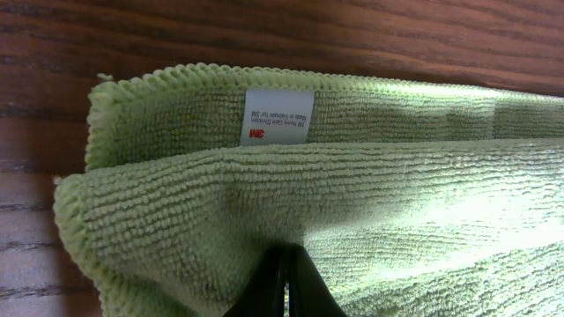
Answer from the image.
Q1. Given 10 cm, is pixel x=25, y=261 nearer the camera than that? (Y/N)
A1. Y.

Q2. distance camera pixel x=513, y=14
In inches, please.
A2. The z-distance from the camera to pixel x=513, y=14 is 5 in.

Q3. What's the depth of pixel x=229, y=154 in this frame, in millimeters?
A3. The depth of pixel x=229, y=154 is 74 mm.

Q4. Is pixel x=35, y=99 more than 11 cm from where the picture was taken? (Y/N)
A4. N.

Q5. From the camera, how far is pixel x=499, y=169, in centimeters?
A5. In camera coordinates, pixel x=499, y=169 has a depth of 10 cm.

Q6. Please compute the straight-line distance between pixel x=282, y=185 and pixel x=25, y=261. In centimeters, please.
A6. The segment joining pixel x=282, y=185 and pixel x=25, y=261 has a length of 6 cm.

